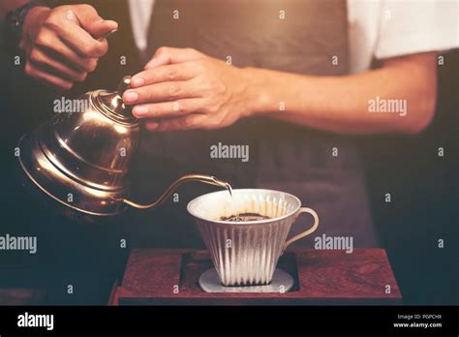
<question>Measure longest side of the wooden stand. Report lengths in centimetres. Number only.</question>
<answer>29.3</answer>
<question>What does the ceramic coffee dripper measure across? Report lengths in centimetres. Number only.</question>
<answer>11.9</answer>
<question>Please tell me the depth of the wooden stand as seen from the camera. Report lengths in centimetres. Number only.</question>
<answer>106.7</answer>
